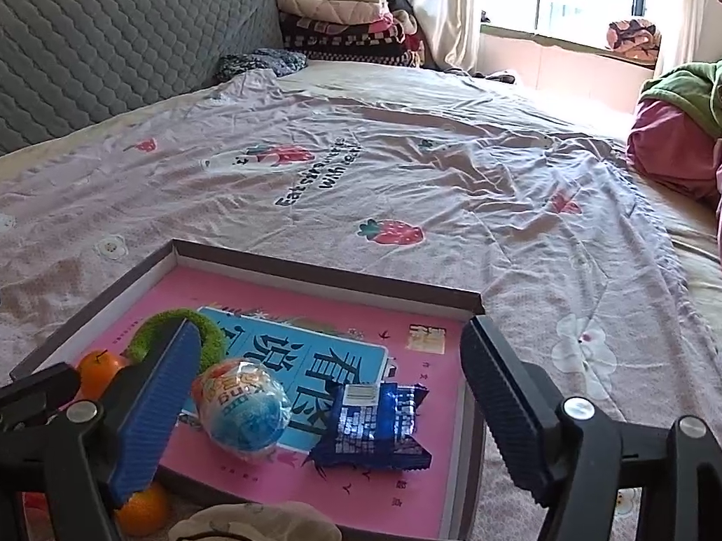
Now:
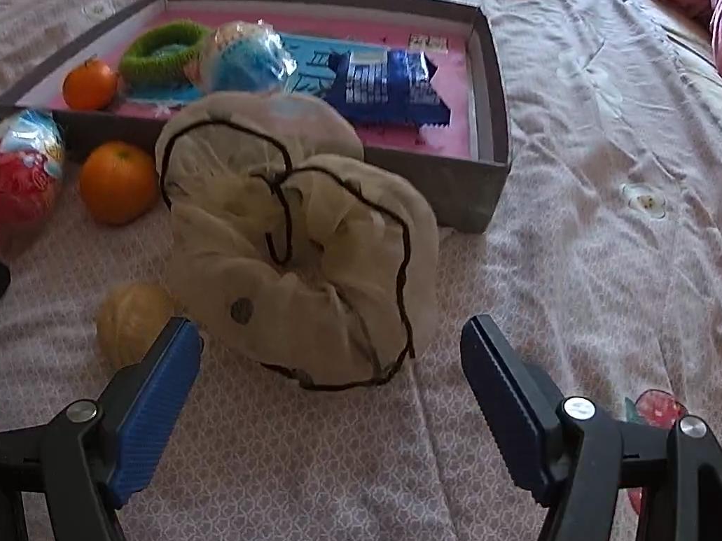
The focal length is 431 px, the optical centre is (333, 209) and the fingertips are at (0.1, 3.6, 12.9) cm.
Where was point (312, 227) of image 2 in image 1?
out of view
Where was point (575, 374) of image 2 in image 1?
out of view
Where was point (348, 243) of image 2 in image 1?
out of view
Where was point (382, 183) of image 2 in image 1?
out of view
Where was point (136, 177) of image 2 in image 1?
[148, 511]
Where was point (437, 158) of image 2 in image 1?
[405, 537]
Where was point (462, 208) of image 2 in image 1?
out of view
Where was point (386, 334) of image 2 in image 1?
out of view
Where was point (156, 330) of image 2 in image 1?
out of view
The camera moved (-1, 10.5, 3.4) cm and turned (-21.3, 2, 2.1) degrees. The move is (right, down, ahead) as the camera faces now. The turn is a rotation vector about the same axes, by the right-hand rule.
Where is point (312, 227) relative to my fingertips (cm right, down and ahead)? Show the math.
Match in image 1: out of view, so can't triangulate
Depth by eye ≈ 14.9 cm
Right of the camera = (x - centre x) * depth / focal length = (312 - 333) * 14.9 / 431 = -0.7 cm
Down from the camera = (y - centre y) * depth / focal length = (227 - 209) * 14.9 / 431 = 0.6 cm
From the fingertips = (right, down, depth) - fingertips = (-0.7, 0.6, 14.9) - (0.1, 3.6, 12.9) = (-0.8, -3.0, 2.0) cm
Is that point where the fingertips would close? no
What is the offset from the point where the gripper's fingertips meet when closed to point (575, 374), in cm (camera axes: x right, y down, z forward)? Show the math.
Match in image 1: out of view, so can't triangulate
Depth by eye ≈ 13.4 cm
Right of the camera ≈ 9.0 cm
Down from the camera ≈ 6.2 cm
From the fingertips = (right, down, depth) - fingertips = (9.0, 6.2, 13.4) - (0.1, 3.6, 12.9) = (8.9, 2.6, 0.5) cm
Is that point where the fingertips would close? no
